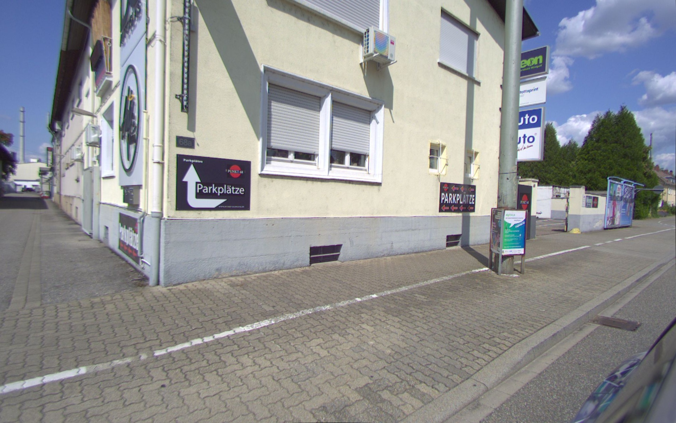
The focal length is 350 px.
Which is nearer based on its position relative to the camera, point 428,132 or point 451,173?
point 428,132

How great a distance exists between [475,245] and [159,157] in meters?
8.95

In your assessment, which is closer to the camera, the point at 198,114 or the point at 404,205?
the point at 198,114

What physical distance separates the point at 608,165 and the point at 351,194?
4963cm

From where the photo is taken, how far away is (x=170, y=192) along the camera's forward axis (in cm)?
515

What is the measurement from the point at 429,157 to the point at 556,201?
2701 centimetres

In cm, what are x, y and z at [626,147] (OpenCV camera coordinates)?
(3592, -712, 4289)

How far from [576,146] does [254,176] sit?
67.2 meters

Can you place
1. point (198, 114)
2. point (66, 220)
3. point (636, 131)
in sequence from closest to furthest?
point (198, 114), point (66, 220), point (636, 131)

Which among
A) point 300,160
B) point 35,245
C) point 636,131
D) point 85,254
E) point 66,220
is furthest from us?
point 636,131

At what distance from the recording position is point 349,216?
7399mm

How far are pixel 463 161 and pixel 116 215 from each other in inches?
368

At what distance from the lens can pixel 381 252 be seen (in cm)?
806

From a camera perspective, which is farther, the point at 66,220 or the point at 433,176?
the point at 66,220

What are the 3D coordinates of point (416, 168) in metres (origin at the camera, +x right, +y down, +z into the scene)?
(2.10, -0.95, 8.88)

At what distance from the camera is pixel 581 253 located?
1022 cm

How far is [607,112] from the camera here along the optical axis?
45.2 metres

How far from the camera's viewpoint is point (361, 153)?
8391 mm

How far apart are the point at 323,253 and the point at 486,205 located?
22.1 feet

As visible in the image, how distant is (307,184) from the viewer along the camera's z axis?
674 cm

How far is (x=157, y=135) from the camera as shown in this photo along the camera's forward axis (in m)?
5.10

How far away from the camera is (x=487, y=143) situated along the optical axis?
11203 millimetres

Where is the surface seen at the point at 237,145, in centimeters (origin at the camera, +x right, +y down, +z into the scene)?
(-158, -98, 575)
